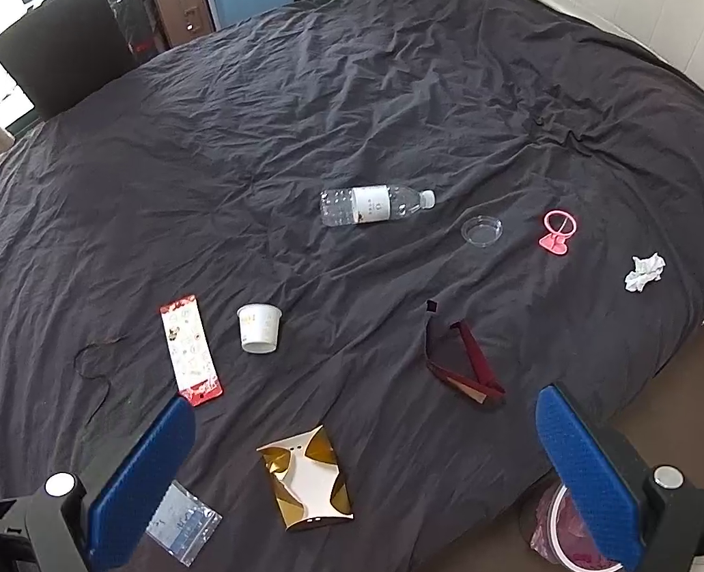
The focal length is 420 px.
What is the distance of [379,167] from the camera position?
2.755 ft

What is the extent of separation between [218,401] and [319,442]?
0.599 ft

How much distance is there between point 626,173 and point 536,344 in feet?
1.566

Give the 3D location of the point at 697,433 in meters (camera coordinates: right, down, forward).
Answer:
(1.044, 0.461, 0.902)

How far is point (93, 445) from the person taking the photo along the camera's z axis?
0.592 metres

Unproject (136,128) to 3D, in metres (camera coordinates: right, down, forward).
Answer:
(-0.585, -0.418, 0.970)

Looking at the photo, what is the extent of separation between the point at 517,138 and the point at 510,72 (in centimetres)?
25.1

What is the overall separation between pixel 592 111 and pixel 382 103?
0.507 m

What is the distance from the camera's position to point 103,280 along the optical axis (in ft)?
2.468

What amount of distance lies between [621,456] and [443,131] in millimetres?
909

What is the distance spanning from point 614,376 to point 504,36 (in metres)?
0.929

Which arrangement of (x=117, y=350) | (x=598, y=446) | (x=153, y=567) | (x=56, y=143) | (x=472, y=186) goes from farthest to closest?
(x=56, y=143)
(x=472, y=186)
(x=117, y=350)
(x=153, y=567)
(x=598, y=446)

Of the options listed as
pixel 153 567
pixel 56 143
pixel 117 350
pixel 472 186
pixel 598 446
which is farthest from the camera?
pixel 56 143

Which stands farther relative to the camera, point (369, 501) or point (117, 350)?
point (117, 350)

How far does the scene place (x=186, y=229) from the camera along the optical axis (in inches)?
31.51

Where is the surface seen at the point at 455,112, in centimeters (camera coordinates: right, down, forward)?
(24.1, -41.0, 91.8)

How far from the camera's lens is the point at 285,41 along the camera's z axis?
112.8 centimetres

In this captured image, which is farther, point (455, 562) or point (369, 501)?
point (455, 562)

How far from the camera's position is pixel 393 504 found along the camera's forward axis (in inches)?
20.84

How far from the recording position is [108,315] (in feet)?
2.338

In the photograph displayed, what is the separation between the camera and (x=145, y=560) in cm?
49.7

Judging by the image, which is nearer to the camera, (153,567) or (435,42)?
(153,567)

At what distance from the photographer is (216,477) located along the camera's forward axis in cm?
56.4
